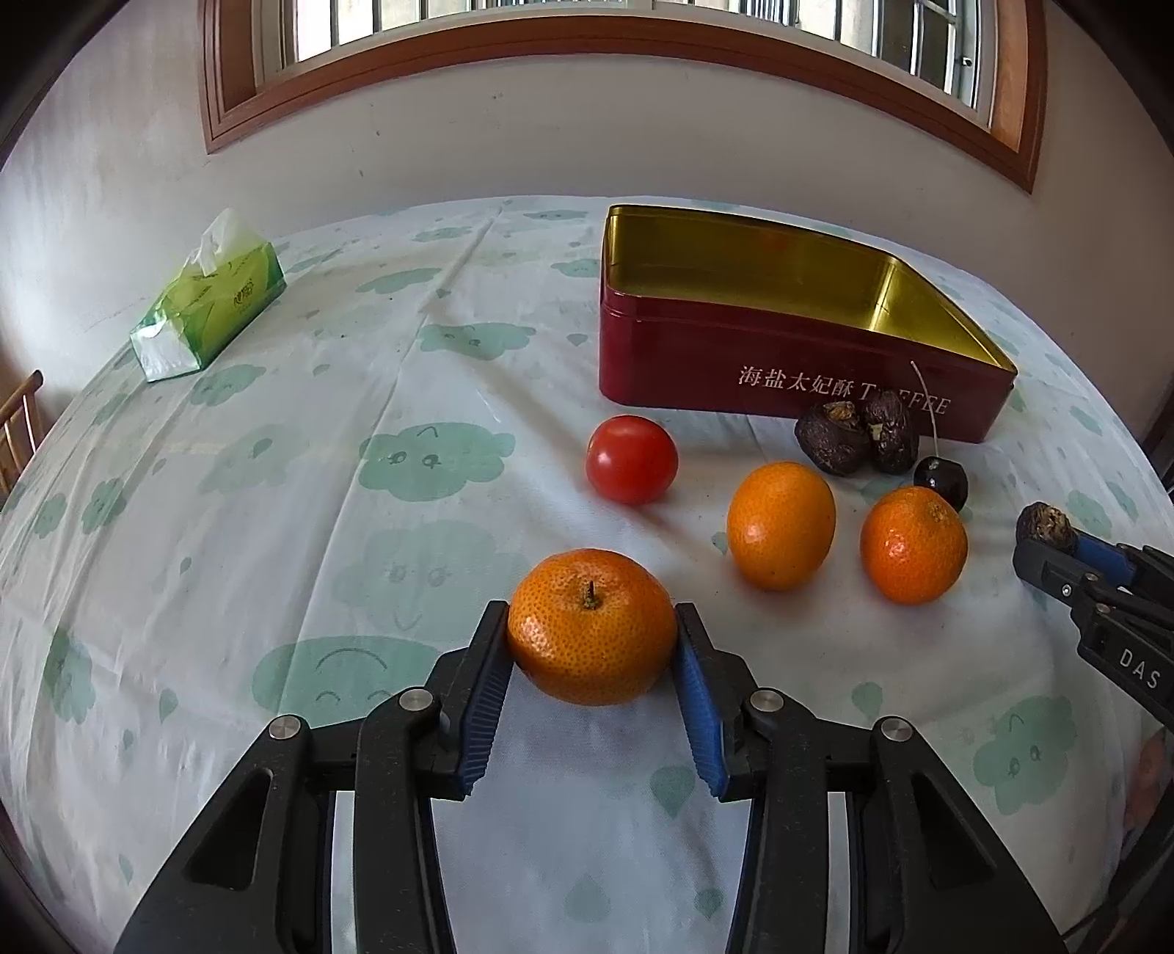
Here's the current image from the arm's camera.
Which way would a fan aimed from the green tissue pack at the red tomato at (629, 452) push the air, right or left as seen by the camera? Right.
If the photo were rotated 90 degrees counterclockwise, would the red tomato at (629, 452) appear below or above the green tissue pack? Above.
